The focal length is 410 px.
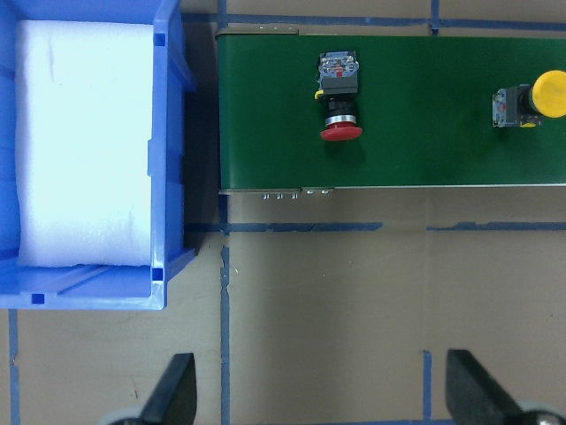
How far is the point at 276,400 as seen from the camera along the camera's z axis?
1.572 ft

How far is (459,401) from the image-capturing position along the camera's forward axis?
13.3 centimetres

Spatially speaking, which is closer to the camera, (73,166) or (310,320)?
(73,166)

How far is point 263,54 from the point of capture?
39.4 centimetres

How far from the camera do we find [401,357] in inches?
19.10

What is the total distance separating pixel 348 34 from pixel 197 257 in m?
0.307

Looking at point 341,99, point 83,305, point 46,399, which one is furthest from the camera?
point 46,399

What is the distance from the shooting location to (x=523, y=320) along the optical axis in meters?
0.492

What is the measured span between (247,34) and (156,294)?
9.98 inches

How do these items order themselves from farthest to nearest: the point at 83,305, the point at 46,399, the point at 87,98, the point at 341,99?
the point at 46,399 > the point at 87,98 > the point at 341,99 > the point at 83,305

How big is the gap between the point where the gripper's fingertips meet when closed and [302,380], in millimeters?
348

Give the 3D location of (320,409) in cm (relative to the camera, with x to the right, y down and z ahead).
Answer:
(4.1, 23.0, 48.2)

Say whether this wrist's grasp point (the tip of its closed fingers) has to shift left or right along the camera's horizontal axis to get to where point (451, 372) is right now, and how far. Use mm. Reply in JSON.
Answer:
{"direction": "right", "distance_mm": 44}

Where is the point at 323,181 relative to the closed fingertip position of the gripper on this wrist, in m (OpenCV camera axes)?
(0.024, -0.090, 0.238)

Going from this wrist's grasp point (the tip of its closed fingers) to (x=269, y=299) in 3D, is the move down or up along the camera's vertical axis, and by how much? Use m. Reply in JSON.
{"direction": "down", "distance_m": 0.041}

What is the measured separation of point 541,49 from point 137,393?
57.0 centimetres

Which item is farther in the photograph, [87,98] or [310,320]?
[310,320]

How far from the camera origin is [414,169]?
0.403 m

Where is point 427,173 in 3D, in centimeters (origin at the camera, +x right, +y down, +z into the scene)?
(14.0, -4.0, 40.4)

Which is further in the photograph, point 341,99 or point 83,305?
point 341,99

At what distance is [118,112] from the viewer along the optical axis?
42.7cm

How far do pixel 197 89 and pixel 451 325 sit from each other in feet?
1.321

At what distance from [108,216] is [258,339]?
0.706 feet

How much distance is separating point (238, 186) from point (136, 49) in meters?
0.184

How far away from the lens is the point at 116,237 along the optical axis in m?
0.430

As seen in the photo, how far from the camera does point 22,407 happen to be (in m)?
0.465

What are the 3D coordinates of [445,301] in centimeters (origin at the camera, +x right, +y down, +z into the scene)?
(18.9, 10.3, 48.6)
